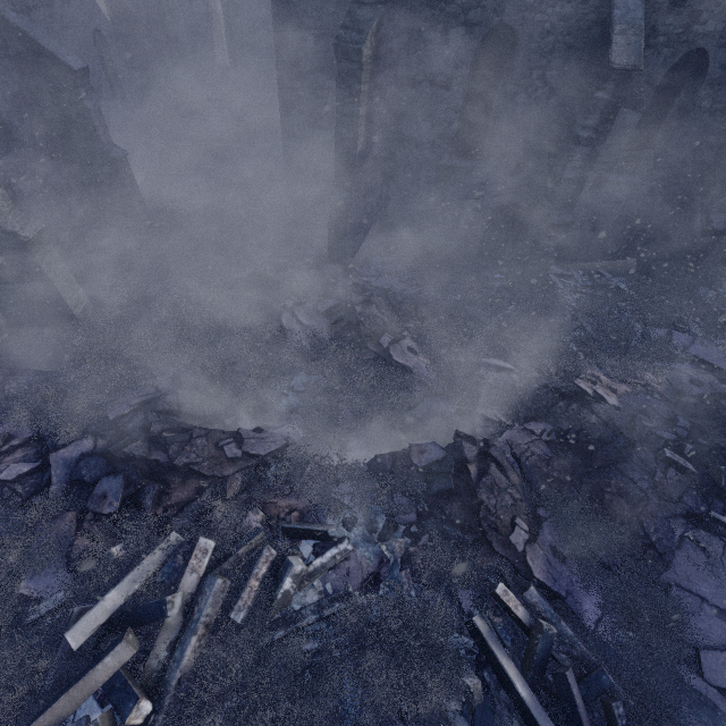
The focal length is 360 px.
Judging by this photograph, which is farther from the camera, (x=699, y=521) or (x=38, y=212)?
(x=38, y=212)

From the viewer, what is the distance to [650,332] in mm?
9008

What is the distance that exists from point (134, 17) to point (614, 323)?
59.1ft

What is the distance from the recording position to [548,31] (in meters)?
7.30

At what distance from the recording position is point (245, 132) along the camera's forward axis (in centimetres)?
1595

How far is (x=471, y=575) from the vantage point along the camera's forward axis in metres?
5.11

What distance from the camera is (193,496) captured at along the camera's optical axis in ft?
17.8

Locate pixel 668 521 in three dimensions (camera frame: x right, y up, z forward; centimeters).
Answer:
(482, -249, 572)

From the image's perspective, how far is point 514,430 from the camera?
6.48 m

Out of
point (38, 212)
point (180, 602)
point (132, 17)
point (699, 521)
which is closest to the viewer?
point (180, 602)

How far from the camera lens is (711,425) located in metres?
6.89

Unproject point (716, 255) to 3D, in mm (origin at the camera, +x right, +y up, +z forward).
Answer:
(11149, 3382, 11453)

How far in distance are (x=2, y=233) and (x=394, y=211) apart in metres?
8.22

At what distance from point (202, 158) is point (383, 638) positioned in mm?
17118

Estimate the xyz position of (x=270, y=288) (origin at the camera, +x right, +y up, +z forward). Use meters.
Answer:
(-2.16, 1.73, 8.47)

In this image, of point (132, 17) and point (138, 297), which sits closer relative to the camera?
point (138, 297)

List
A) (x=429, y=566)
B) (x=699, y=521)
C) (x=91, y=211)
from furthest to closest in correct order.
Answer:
(x=91, y=211)
(x=699, y=521)
(x=429, y=566)

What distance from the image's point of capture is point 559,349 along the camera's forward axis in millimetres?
8219

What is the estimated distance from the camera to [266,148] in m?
16.1

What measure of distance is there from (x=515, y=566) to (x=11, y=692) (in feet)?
20.3

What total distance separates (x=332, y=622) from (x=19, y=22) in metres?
13.1

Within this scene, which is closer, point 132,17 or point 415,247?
point 415,247

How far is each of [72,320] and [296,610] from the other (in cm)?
774
